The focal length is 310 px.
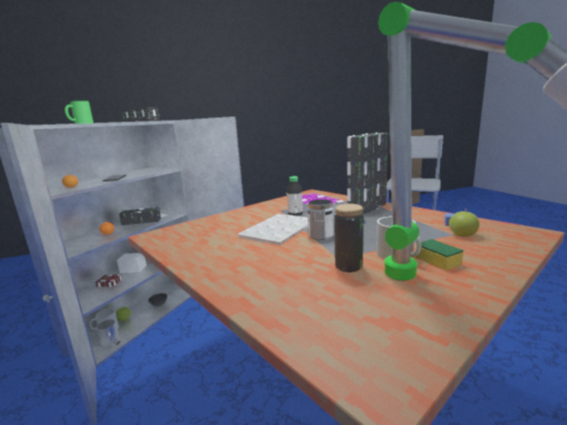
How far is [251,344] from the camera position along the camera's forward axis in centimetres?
54.9

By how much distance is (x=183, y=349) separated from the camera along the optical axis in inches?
60.98

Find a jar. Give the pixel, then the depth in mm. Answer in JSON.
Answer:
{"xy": [321, 219], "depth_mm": 922}

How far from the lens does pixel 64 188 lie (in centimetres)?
140.0

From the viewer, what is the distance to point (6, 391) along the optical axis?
1.354 meters

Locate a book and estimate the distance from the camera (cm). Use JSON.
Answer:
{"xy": [275, 229], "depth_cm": 102.9}

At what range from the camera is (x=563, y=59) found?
0.458 m

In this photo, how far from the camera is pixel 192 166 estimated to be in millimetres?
1829

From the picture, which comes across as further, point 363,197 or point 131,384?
point 131,384

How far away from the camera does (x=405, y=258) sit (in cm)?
68.6

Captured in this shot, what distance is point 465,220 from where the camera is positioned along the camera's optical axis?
875 millimetres

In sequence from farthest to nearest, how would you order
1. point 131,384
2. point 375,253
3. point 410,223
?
point 131,384 → point 375,253 → point 410,223

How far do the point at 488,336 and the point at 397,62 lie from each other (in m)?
0.511

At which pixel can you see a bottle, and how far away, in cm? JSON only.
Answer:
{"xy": [294, 197], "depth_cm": 117.5}

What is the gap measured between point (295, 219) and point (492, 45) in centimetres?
74.5

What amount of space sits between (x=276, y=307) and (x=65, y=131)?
1484 millimetres

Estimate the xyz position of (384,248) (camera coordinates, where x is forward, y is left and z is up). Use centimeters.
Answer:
(78.9, -25.3, -9.0)

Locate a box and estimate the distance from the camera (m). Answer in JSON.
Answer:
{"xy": [368, 170], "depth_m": 1.133}

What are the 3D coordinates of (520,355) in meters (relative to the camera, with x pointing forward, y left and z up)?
(1.385, -1.047, -0.632)

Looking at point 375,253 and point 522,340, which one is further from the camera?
point 522,340

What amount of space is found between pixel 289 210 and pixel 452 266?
61.5cm
